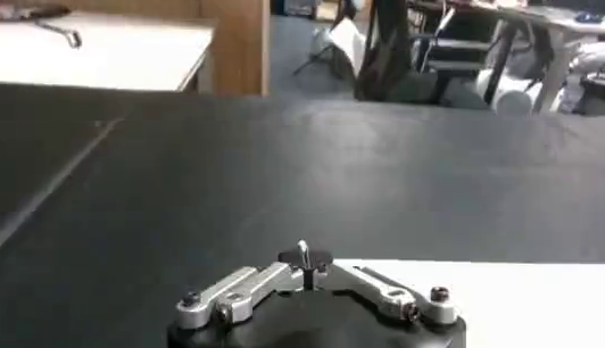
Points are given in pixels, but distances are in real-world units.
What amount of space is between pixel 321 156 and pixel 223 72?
78.4 cm

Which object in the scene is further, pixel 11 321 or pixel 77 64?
pixel 77 64

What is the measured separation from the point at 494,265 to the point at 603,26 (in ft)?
5.17

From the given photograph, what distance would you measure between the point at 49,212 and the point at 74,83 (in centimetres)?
33.3

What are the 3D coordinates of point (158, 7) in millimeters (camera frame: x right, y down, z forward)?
(-455, -527, 1153)

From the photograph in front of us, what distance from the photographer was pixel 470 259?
0.27 m

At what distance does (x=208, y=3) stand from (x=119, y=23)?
29.6cm

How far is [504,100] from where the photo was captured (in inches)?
104.92

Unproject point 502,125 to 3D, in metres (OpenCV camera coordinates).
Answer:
(0.253, -0.062, 0.484)

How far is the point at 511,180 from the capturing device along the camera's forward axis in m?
0.37

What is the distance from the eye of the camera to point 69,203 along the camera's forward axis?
28.4 centimetres

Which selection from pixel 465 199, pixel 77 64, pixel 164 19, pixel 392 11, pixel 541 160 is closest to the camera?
pixel 465 199

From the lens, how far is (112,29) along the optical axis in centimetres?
84.9

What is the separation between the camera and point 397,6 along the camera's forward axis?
4.724ft

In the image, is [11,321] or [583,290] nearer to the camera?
[11,321]

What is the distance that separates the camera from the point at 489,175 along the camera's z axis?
37.4 centimetres

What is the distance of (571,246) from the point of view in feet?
0.96
